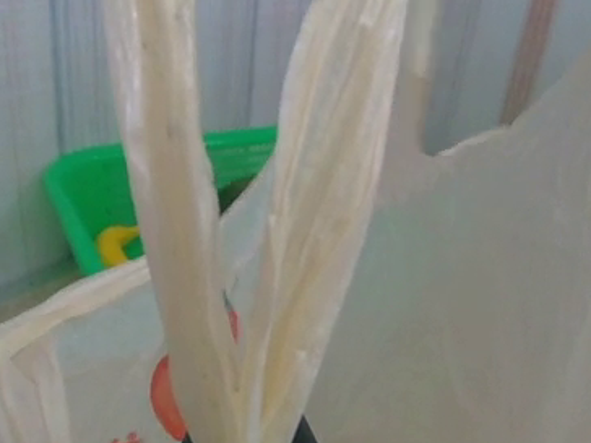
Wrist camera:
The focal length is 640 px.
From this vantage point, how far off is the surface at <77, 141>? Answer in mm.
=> 609 millimeters.
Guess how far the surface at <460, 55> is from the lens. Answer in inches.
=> 31.6 inches.
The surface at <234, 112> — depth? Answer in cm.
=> 78.9 centimeters.
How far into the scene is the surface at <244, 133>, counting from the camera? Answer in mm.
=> 704 millimeters.
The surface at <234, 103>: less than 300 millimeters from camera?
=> No.
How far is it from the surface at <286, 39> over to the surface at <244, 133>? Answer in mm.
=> 188 millimeters.
